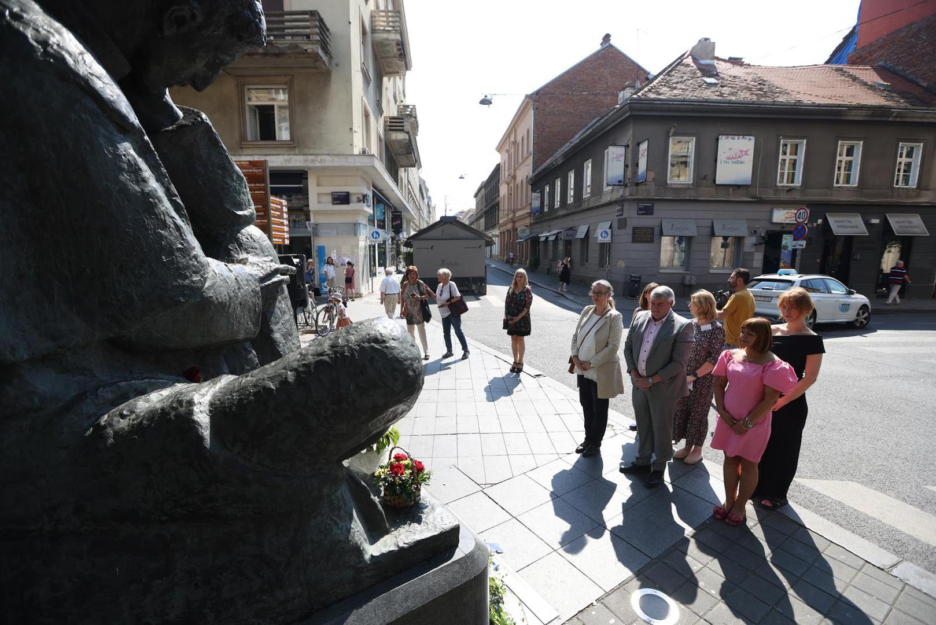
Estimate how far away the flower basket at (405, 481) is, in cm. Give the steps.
Edges: (416, 458), (384, 505)
Real size ≈ 23.2 cm
Apparent size = √((416 - 384)² + (505 - 458)²) = 57 px
Focal length ≈ 460 px
Distance from the camera = focal length · real size / apparent size = 460 · 23.2 / 57 = 187.2 cm
